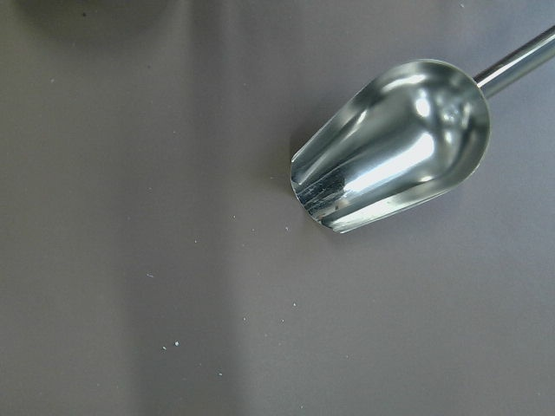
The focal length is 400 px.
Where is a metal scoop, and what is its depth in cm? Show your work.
Position in the image: (409, 138)
Edge pixels: (404, 64), (458, 184)
Span in pixels = √((458 - 404)² + (184 - 64)²) = 132 px
Real span ≈ 9.5 cm
Depth = focal length · real span / span in pixels = 400 · 9.5 / 132 = 28.8 cm
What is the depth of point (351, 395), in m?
0.33
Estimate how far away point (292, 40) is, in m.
0.32
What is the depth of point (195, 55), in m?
0.32
